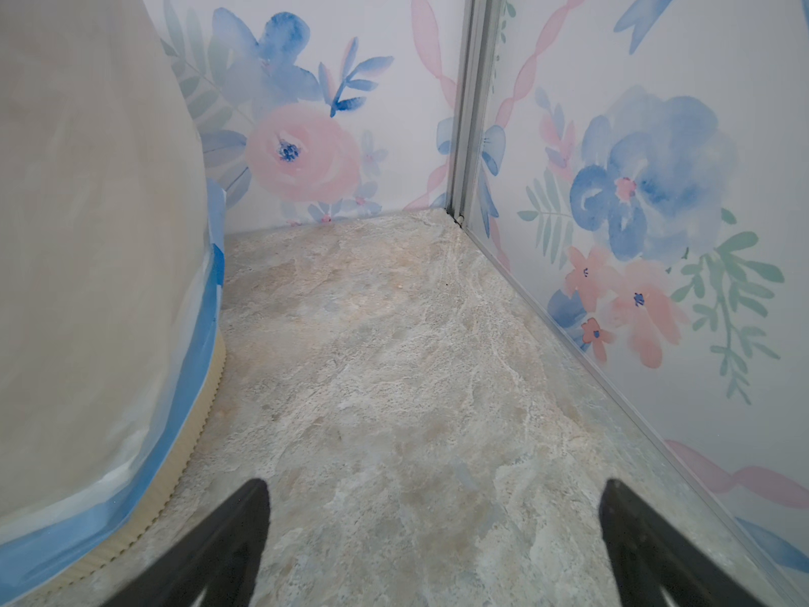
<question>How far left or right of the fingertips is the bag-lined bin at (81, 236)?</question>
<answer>For the bag-lined bin at (81, 236): 13cm left.</answer>
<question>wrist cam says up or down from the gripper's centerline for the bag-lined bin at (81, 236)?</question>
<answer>Move up in the image.</answer>
